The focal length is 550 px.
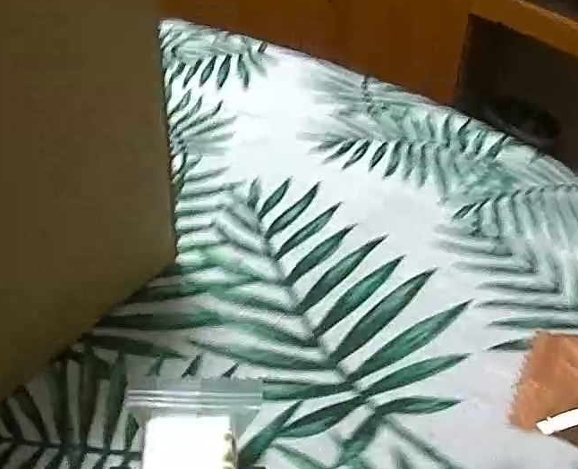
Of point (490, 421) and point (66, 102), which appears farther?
point (490, 421)

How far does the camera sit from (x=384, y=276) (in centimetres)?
19.7

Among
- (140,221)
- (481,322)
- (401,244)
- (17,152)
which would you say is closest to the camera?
(17,152)

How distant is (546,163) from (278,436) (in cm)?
21.7

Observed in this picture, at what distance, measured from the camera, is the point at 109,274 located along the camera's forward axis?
16.1cm

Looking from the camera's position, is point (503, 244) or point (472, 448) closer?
point (472, 448)

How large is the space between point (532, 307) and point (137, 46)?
6.32 inches

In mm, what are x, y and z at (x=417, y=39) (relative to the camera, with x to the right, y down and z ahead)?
(325, -486, 1273)

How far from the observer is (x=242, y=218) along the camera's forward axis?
0.21 metres

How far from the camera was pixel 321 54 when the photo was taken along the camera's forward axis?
1.48 meters

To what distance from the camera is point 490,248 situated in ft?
0.71

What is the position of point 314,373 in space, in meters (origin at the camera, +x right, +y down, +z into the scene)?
(0.008, 0.042, 0.162)

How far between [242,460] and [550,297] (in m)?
0.14

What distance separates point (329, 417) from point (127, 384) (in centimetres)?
6.1

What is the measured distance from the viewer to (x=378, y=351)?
171 millimetres

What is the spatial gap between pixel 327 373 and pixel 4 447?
0.324 feet

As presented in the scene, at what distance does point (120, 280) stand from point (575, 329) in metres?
0.17

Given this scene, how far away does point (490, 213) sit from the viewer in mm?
233

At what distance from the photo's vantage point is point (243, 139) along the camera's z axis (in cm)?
25.9

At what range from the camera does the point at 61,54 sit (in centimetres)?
11.0

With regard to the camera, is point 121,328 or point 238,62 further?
point 238,62

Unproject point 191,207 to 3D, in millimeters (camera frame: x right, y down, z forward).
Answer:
(-39, -11, 218)

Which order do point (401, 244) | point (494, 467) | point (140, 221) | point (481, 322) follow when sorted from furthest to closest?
point (401, 244) → point (481, 322) → point (140, 221) → point (494, 467)
